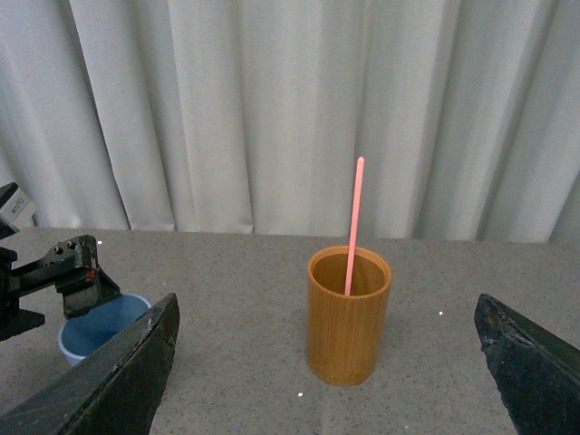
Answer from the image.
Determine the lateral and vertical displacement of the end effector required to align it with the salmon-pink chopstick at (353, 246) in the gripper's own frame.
To center the salmon-pink chopstick at (353, 246) on the tool axis, the gripper moves 5.8 centimetres to the right and 14.1 centimetres down.
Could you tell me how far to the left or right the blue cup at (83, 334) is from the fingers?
With respect to the gripper tips, the lateral displacement of the blue cup at (83, 334) is 20.3 centimetres to the left.
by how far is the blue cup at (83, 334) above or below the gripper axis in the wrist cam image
Relative to where the jaws point in the wrist view, the blue cup at (83, 334) is 19.2 centimetres down.
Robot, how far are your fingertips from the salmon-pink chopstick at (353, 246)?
The Euclidean distance from the gripper fingertips to the salmon-pink chopstick at (353, 246) is 28.2 centimetres.
